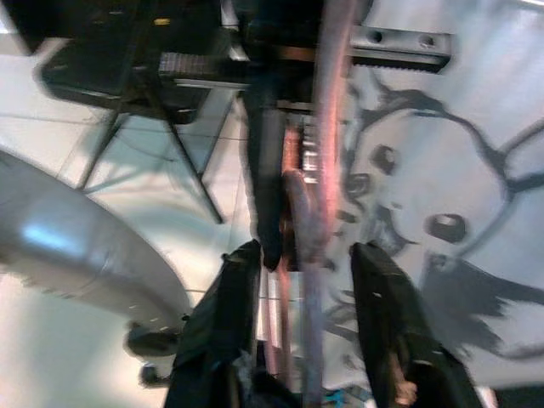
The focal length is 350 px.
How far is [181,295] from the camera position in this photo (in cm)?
43.7

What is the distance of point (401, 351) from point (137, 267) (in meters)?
0.332

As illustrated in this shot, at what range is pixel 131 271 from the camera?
1.133ft

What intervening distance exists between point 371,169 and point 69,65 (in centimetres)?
83.7

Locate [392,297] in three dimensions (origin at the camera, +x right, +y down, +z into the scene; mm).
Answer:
(27, 22, 79)

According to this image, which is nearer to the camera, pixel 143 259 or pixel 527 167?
pixel 527 167

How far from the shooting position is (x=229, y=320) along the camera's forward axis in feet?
0.246

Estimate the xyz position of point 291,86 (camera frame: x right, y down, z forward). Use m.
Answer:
(0.007, -0.044, 0.130)

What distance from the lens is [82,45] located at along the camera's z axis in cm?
87.2

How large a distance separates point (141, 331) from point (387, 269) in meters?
0.425

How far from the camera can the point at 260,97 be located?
128 mm

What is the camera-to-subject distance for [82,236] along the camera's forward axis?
308 millimetres

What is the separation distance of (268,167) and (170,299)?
0.340 m

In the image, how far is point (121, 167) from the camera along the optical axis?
1.086m

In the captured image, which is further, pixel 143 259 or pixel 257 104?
pixel 143 259

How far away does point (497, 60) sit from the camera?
208 mm

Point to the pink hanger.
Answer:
(314,230)

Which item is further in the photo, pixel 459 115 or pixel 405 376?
pixel 459 115
